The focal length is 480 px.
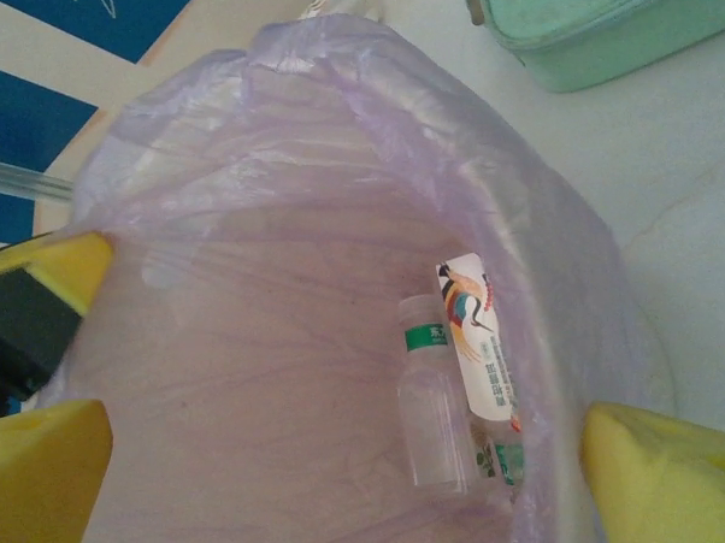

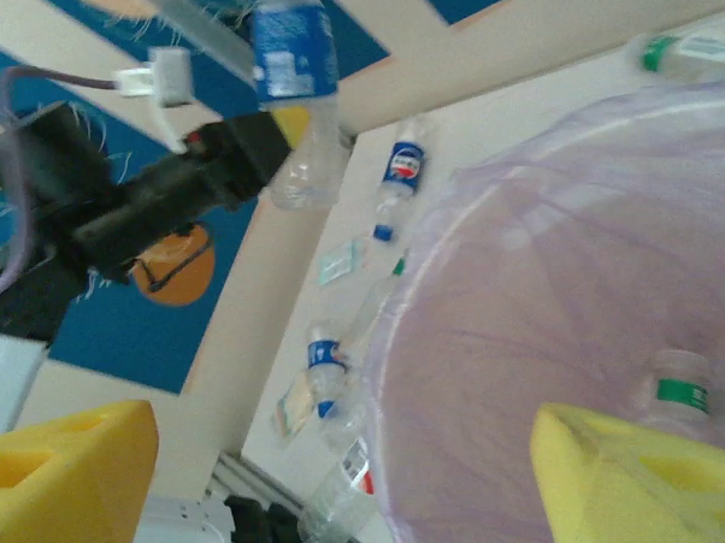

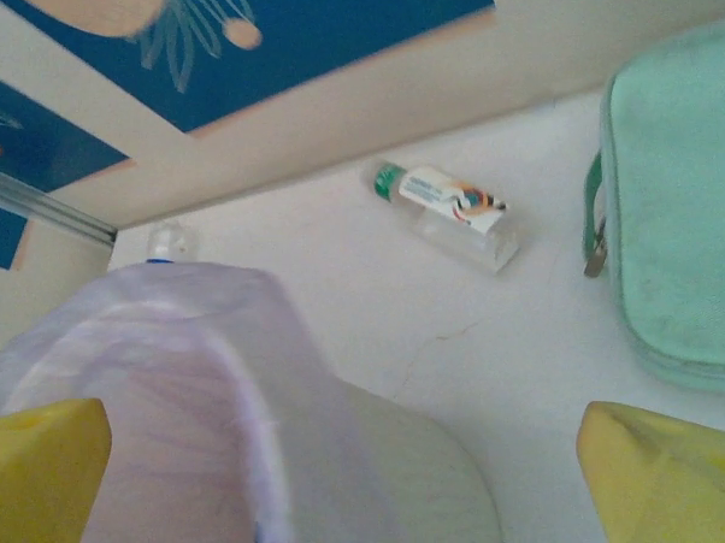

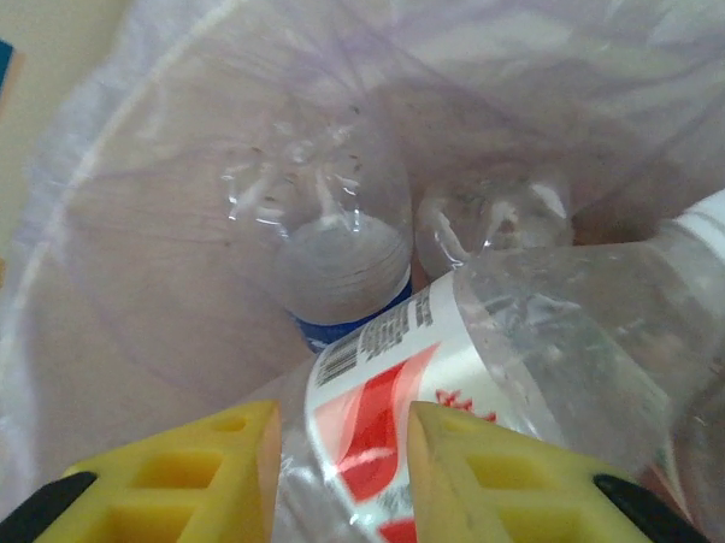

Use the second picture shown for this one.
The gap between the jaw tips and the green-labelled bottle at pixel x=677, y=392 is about 41 cm.
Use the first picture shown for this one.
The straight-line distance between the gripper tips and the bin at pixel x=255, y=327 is 25 cm.
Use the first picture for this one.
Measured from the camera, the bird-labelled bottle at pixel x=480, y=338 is 34 cm away.
